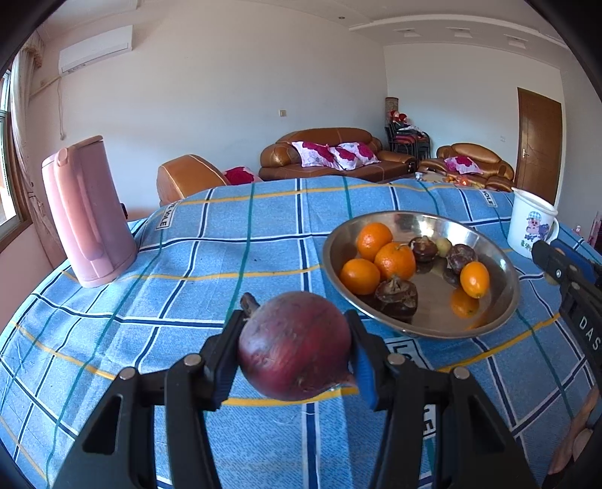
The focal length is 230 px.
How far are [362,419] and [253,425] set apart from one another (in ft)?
0.238

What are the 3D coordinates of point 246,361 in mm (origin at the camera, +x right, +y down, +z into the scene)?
(-19, 41, 83)

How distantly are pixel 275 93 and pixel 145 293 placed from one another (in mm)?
2888

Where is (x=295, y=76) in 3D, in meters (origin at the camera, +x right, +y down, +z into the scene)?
(0.016, -2.353, 2.315)

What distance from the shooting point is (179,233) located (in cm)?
34.3

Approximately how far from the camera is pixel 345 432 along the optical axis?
11.2 cm

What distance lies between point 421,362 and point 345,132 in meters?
3.344

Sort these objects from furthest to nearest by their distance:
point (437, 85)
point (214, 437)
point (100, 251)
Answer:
point (437, 85), point (100, 251), point (214, 437)

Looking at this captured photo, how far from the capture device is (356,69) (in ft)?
9.097

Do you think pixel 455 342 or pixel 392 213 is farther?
pixel 392 213

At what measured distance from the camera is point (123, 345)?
0.181 m

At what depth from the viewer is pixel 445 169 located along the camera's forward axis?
2.549 m

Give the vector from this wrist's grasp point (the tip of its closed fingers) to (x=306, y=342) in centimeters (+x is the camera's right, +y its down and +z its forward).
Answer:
(0.5, -0.4, -5.1)

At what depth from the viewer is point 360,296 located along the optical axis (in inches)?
8.72

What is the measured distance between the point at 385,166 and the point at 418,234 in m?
2.756

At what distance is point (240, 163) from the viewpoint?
242.0cm

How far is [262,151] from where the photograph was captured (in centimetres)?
252.2

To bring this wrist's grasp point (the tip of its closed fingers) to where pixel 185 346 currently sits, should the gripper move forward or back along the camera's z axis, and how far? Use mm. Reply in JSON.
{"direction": "forward", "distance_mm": 56}

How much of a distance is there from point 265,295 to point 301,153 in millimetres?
2366

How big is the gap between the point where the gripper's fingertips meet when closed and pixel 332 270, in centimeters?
9.4

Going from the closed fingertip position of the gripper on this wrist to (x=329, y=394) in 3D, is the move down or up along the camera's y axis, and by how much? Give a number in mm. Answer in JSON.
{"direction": "down", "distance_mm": 60}

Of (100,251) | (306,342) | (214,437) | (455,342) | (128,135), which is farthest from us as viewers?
(128,135)

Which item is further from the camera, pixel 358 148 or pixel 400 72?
pixel 400 72

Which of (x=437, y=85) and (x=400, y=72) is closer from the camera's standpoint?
(x=437, y=85)

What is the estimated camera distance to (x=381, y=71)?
3076 millimetres

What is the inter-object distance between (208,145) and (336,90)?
2.114 metres

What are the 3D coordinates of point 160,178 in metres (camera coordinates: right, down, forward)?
(-1.010, -0.597, 1.451)
